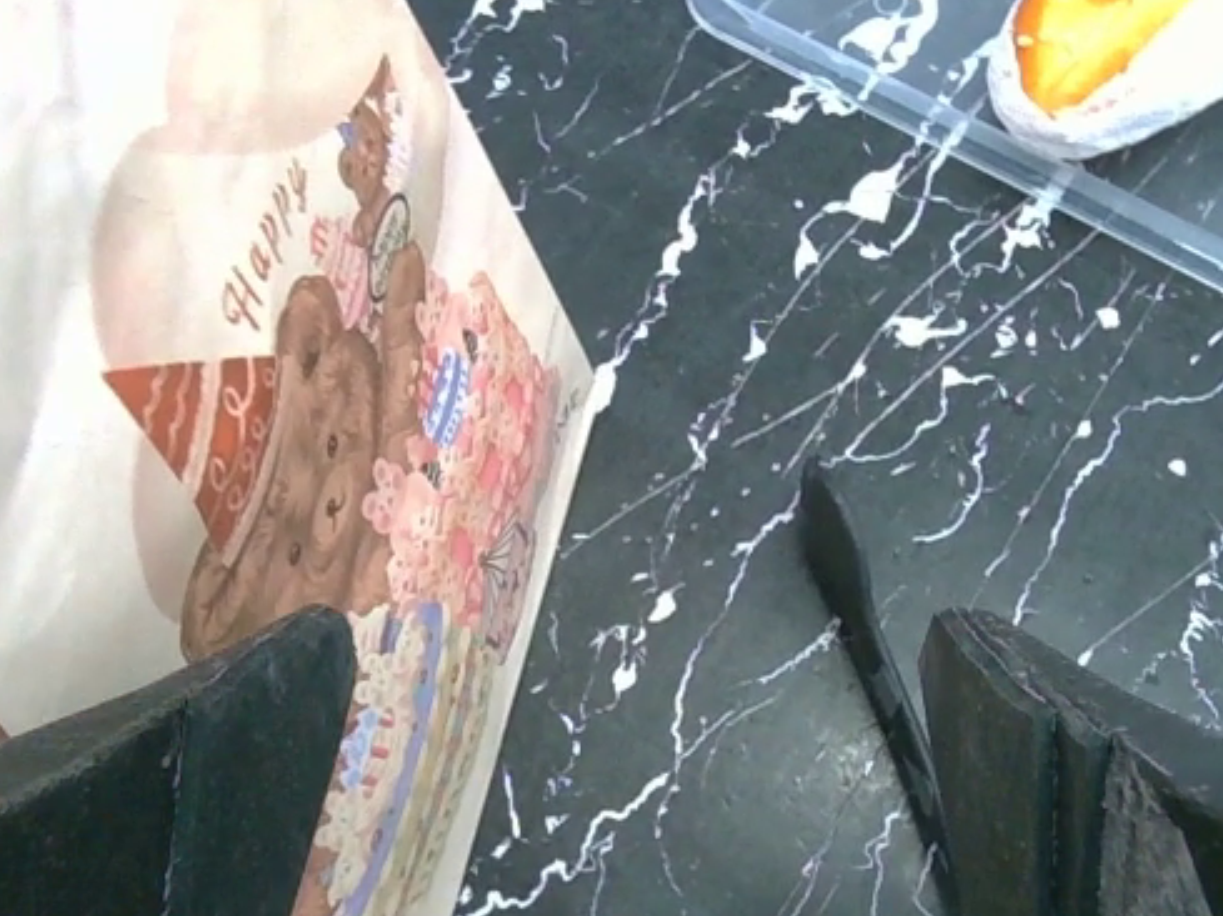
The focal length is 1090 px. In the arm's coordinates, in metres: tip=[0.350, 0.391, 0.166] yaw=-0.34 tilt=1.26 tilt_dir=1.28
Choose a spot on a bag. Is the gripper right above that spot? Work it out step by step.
Bag: at (113, 379)
Where the gripper would land: (736, 775)
Error right in the picture ≈ -0.053 m
Error up in the picture ≈ 0.021 m
Picture right, in the arm's axes = (cos(yaw), sin(yaw)) = (cos(-0.34), sin(-0.34)) = (0.943, -0.333)
Picture up, in the arm's axes = (-sin(yaw), cos(yaw)) = (0.333, 0.943)
Move = error right × picture right + error up × picture up = -0.053 × (0.943, -0.333) + 0.021 × (0.333, 0.943) = (-0.043, 0.037) m
Goal = tip + move = (0.350, 0.391) + (-0.043, 0.037) = (0.307, 0.428) m
Distance to move = √((-0.043)² + 0.037²) = 0.057 m
Lined up (within 0.02 m)? 0.057 ≥ 0.02, so no
